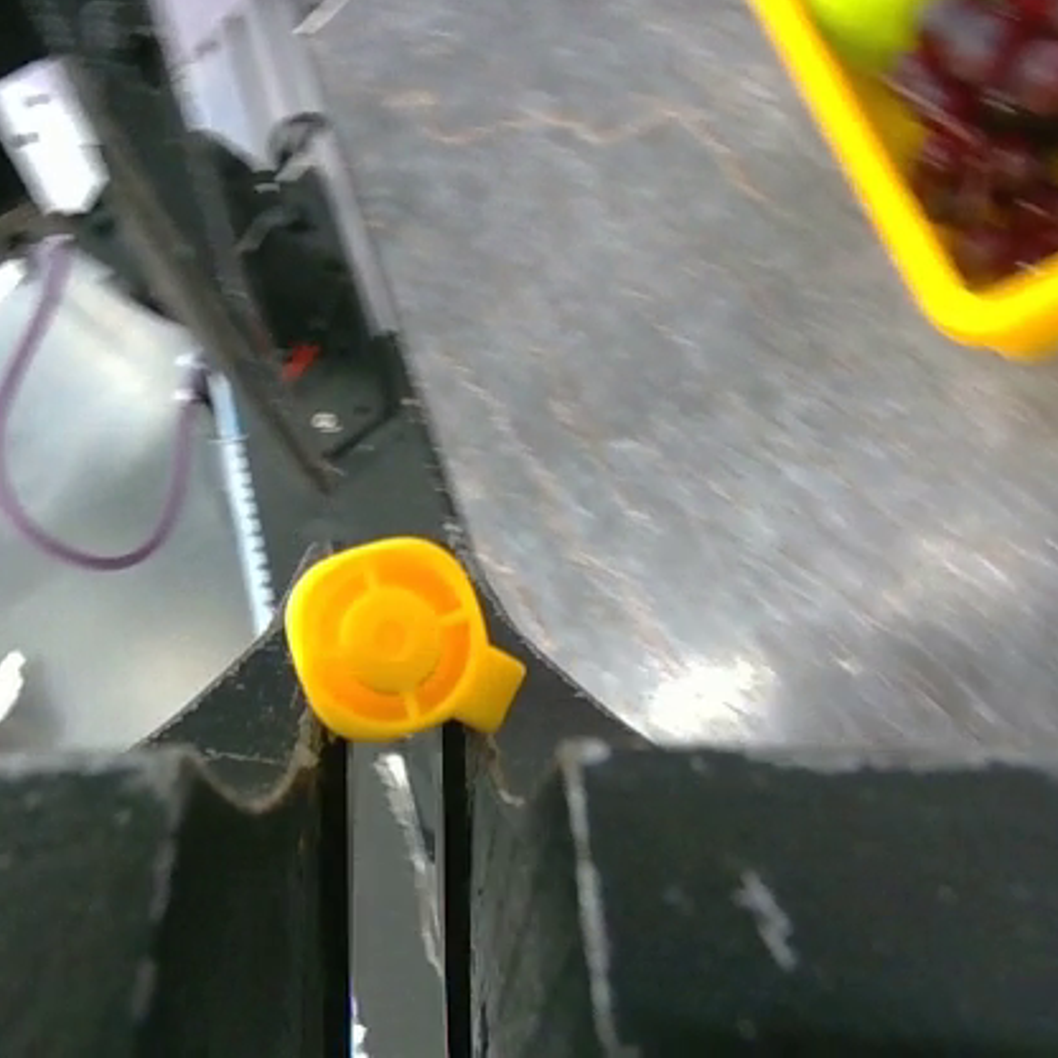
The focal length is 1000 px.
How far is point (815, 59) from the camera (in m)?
0.353
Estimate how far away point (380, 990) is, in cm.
40.5
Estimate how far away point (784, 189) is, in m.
0.414
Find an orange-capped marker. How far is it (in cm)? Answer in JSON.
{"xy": [395, 657], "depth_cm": 8.6}
